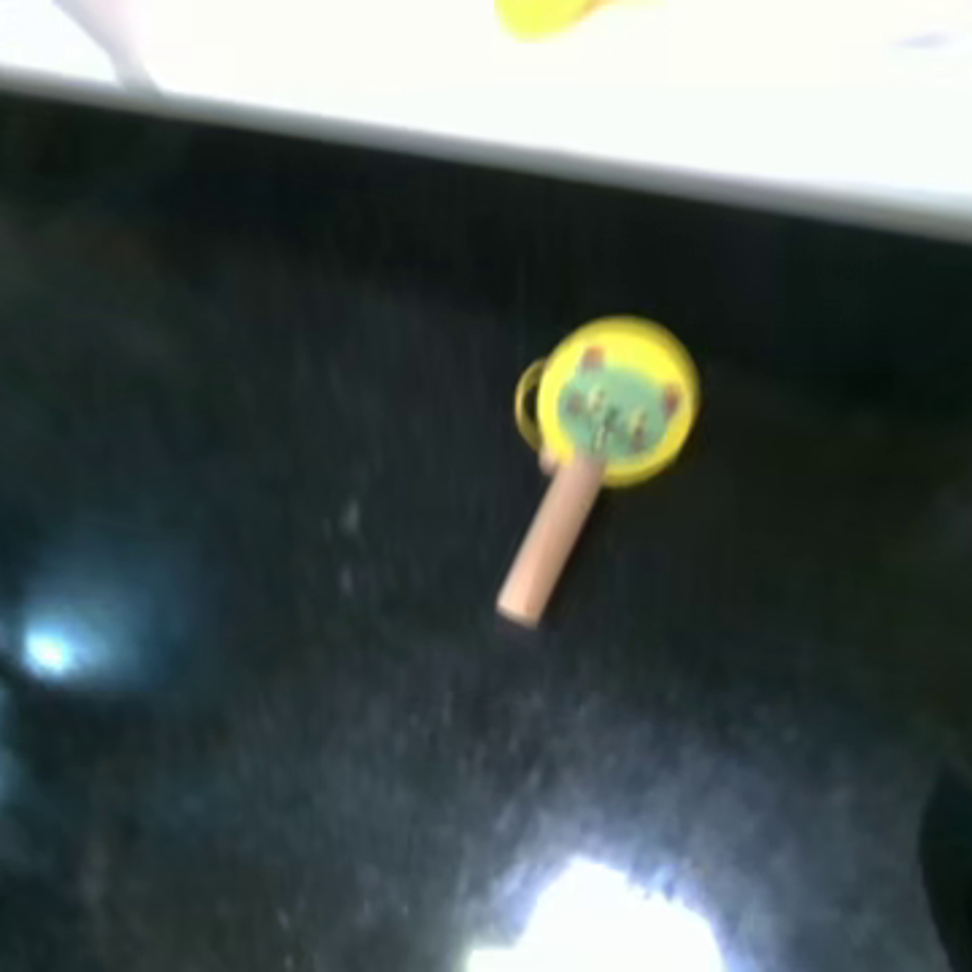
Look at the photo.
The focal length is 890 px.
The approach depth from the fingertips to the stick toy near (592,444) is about 0.186 m.
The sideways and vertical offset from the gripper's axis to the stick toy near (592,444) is 0.057 m to the right and 0.047 m down.
